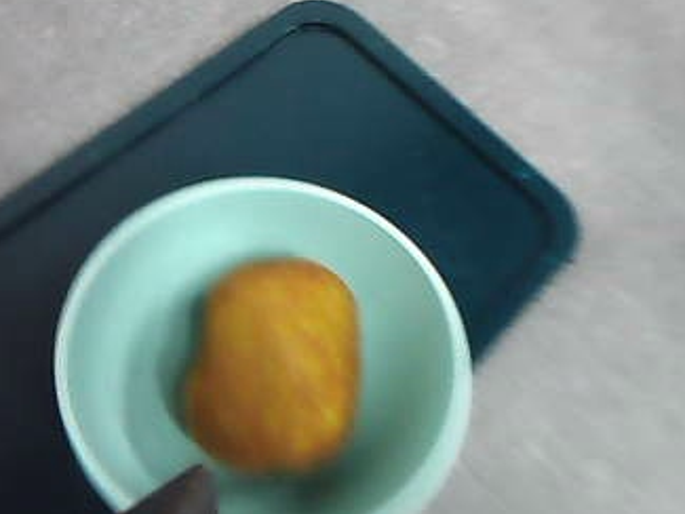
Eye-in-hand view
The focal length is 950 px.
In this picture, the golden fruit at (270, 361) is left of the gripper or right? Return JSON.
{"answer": "left"}
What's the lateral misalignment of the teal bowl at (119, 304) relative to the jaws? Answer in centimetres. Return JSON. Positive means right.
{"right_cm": -11.3}
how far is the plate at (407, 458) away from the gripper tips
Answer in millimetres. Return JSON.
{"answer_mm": 185}
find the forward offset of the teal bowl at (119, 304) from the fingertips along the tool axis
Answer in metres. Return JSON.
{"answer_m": 0.175}
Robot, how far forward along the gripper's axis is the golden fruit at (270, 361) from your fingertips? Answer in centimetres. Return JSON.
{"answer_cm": 16.6}
